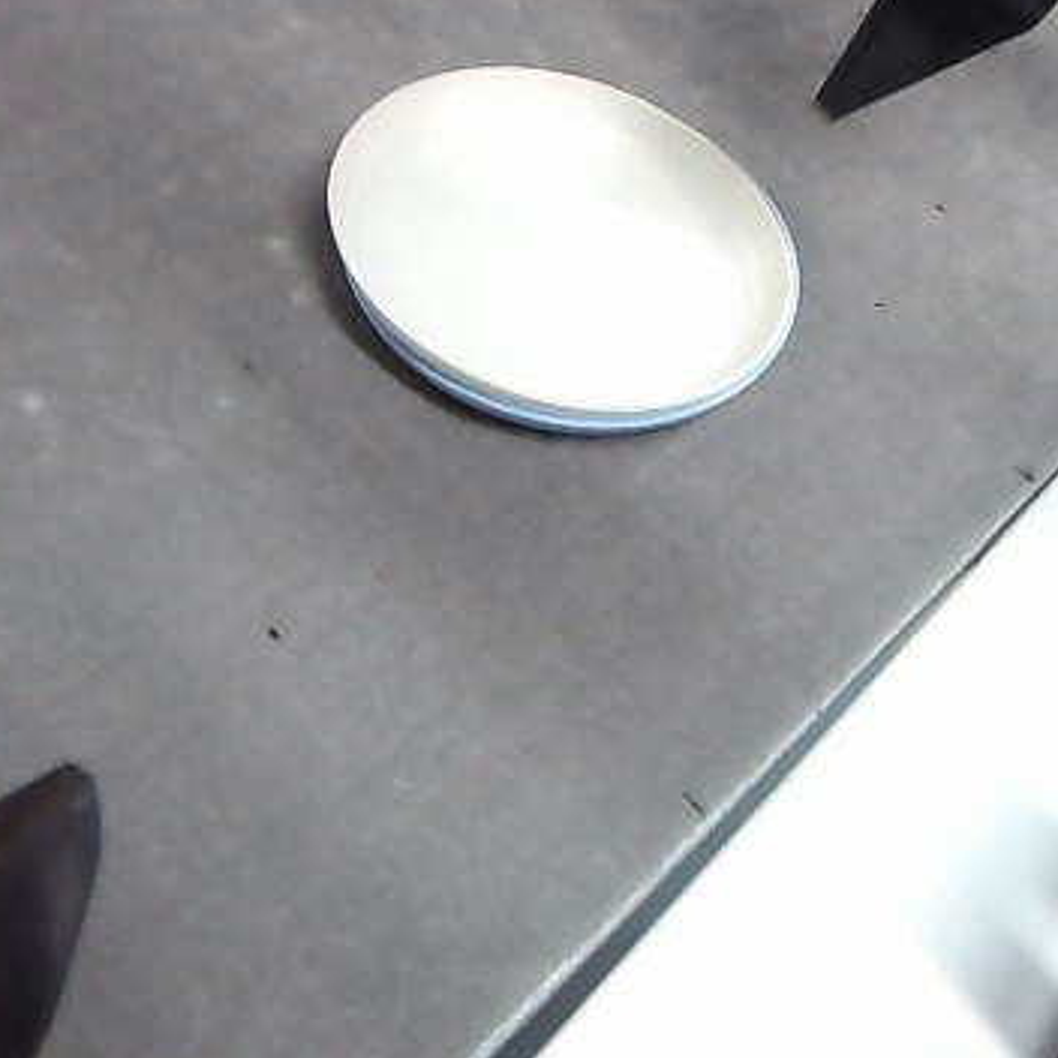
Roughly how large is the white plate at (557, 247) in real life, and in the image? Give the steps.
Actual span ~ 20.3 cm
Edge pixels: (344, 145), (772, 359)
Span in pixels = sqrt((772 - 344)**2 + (359 - 145)**2) = 479 px
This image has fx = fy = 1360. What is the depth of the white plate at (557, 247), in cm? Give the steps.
Depth = focal length * actual span / span in pixels = 1360 * 20.3 / 479 = 57.6 cm
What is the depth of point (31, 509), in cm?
49.3
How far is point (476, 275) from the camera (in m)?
0.58
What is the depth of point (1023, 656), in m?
0.53
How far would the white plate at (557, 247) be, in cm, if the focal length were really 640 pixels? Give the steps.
Depth = focal length * actual span / span in pixels = 640 * 20.3 / 479 = 27.1 cm
